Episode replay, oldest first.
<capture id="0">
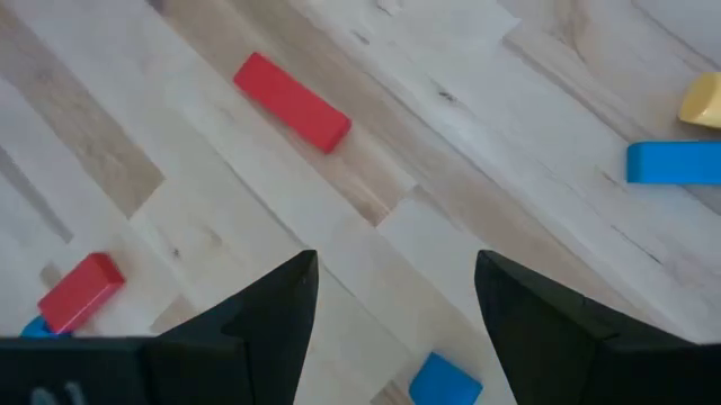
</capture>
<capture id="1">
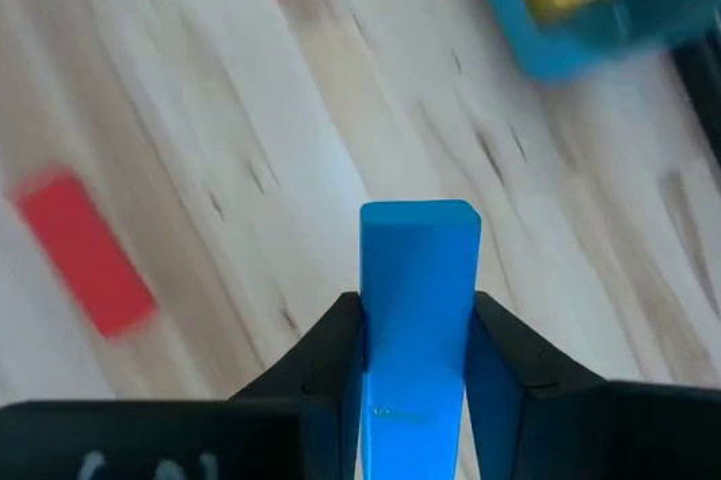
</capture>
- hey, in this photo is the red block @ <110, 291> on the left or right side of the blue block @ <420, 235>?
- Left
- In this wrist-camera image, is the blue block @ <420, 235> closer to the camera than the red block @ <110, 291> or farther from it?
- Closer
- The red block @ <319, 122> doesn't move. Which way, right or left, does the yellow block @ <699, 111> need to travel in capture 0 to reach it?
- Left
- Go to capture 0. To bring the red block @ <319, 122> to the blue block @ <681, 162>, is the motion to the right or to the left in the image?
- Right
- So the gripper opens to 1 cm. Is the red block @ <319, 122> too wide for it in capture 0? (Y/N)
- Y
